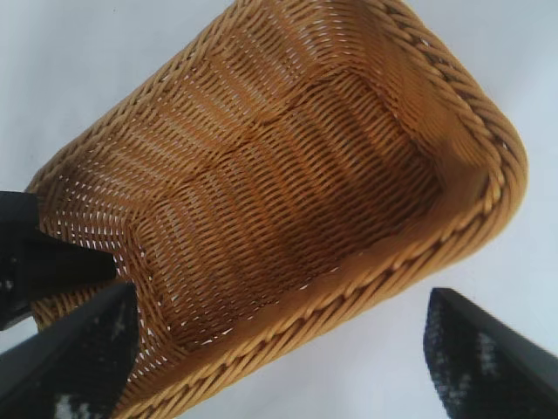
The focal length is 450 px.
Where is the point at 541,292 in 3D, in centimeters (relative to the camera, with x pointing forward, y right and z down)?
(24.8, 14.6, 5.1)

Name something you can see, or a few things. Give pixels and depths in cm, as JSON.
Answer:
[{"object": "basket", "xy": [288, 219], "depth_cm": 31.4}]

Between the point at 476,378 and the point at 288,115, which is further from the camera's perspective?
the point at 288,115

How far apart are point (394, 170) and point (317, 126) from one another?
64 mm

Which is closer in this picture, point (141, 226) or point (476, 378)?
point (476, 378)

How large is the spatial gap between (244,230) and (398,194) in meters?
0.115

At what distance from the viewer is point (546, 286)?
0.247 m

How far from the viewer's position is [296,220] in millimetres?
311

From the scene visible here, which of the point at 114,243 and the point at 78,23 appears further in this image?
the point at 78,23

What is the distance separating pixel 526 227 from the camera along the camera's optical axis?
0.255 metres

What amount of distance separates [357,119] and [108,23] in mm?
296

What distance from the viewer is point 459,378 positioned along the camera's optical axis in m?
0.103

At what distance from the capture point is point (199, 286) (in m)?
0.344

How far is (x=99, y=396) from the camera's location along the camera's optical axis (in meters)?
0.100

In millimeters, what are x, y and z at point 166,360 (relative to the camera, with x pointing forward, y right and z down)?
(300, -71, 105)

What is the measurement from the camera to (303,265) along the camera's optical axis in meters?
0.304

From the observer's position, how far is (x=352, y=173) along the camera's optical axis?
295mm

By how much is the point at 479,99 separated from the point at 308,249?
15.0cm
